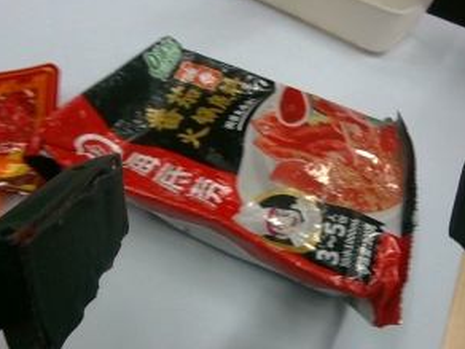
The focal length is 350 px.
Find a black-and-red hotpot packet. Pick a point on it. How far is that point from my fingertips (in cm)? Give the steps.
Where the fingertips would meet: pixel (285, 181), depth ≈ 11.4 cm
Black-and-red hotpot packet: pixel (260, 164), depth ≈ 19.0 cm
Forward = object depth - fingertip depth = 19.0 - 11.4 = 7.6 cm
Right of the fingertips ≈ -0.8 cm
Down from the fingertips ≈ -0.4 cm
Total distance = √(forward² + right² + down²) = √(7.6² + (-0.8)² + (-0.4)²) = 7.7 cm
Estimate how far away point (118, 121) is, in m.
0.21
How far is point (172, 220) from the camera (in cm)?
17.2
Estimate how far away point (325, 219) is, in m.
0.17
